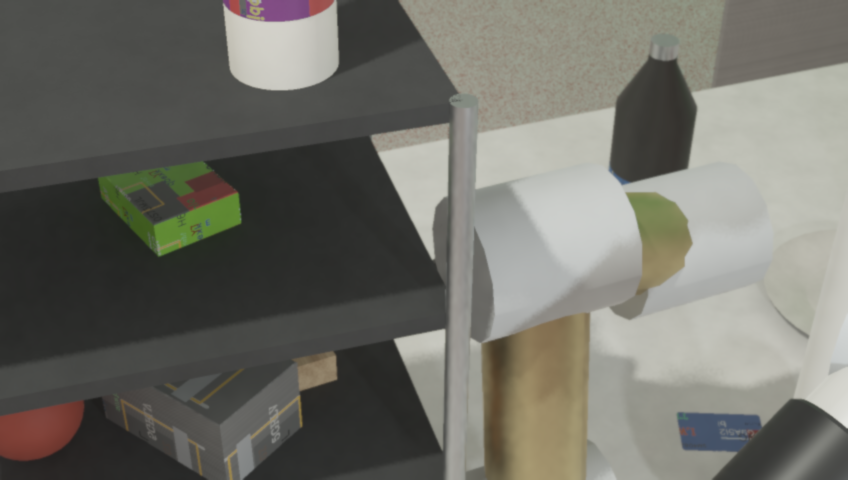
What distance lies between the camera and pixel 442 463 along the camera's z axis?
83.9cm

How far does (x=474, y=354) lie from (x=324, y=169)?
0.554 metres

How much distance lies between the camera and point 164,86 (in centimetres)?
66.9

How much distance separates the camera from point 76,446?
2.791 ft

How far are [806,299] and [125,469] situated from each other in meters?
0.894

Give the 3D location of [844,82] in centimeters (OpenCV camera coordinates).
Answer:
(63.0, -23.6, 187.0)

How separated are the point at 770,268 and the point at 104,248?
91.8cm

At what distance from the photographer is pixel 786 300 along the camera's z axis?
1.433 m

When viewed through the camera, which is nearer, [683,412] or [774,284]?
[683,412]

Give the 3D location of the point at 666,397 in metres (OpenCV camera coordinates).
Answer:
(0.257, 0.167, 1.323)

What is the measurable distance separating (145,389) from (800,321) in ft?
2.758

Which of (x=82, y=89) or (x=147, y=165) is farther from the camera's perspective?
(x=82, y=89)

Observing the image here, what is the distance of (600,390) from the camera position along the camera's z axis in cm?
133.1

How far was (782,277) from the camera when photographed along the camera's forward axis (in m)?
1.468

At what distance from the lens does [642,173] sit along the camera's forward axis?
135.9 centimetres

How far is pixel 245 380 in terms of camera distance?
81.5cm
